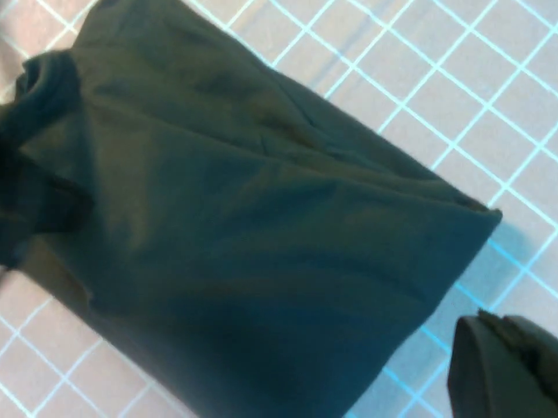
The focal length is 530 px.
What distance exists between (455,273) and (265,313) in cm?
12.8

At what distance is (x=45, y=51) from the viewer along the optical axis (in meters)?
0.40

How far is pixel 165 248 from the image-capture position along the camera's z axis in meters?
0.35

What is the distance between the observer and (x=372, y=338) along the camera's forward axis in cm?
34.1

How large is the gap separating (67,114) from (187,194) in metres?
0.11

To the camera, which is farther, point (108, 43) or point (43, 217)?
point (108, 43)

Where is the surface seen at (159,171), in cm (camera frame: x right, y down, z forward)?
(-8.0, -2.5, 36.0)

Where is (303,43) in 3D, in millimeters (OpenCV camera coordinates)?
(19, -125, 402)

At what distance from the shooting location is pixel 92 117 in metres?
0.38

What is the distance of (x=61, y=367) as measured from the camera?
14.87 inches

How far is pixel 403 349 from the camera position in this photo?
14.18 inches

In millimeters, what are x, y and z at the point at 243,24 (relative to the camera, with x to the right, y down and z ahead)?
(-27, -142, 409)

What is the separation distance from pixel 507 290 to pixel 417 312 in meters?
0.07

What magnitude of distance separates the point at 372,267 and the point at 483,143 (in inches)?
4.95

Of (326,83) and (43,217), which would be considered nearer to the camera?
(43,217)

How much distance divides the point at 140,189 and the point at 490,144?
248mm

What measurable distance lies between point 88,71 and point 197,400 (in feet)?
0.80

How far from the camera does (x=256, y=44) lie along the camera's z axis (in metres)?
0.41

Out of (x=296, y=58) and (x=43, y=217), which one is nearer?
(x=43, y=217)

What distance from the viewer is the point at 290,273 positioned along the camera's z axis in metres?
0.35

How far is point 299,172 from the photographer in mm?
355
